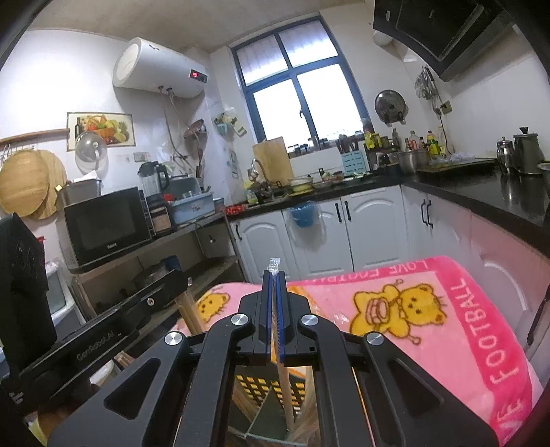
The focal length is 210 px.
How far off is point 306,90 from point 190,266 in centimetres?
194.5

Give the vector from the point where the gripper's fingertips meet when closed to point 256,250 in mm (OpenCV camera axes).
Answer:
(-129, 152, 1458)

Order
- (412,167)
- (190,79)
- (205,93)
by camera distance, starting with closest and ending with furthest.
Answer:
(412,167)
(190,79)
(205,93)

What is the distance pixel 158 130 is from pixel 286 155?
1.160m

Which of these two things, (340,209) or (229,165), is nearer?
(340,209)

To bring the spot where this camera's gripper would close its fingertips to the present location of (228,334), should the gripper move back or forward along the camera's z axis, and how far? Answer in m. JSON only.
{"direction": "back", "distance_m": 0.060}

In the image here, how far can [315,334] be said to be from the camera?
0.071 meters

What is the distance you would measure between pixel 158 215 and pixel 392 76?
2.149 meters

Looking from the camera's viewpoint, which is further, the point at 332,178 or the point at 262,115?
the point at 262,115

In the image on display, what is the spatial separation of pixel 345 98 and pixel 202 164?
147.8 centimetres

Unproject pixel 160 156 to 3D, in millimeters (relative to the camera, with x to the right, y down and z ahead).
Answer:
(-909, -554, 1464)

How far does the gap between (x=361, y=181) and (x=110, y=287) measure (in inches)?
68.23

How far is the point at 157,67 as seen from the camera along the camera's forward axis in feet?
3.423

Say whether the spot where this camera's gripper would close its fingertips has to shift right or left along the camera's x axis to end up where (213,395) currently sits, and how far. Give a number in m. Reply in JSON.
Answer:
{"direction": "left", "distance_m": 0.018}

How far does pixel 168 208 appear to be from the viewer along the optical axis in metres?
1.106

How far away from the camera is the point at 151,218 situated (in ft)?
3.190

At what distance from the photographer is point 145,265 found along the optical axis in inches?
47.96

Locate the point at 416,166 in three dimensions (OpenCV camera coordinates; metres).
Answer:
(0.892, -0.369, 1.061)

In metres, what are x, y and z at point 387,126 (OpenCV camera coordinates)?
(0.989, -0.857, 1.480)

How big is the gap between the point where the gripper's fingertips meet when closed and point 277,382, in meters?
0.139

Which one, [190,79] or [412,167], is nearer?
[412,167]

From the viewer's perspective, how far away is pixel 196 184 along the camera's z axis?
5.090 ft

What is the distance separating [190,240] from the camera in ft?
5.474

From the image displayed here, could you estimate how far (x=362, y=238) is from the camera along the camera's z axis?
130.6 centimetres

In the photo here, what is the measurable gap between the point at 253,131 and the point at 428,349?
2.134m

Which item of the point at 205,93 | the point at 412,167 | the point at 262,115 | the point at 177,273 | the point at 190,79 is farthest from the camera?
the point at 262,115

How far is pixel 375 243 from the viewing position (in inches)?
50.48
